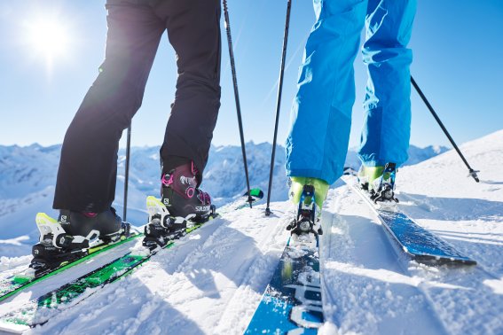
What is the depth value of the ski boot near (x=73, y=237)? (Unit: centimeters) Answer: ~116.3 centimeters.
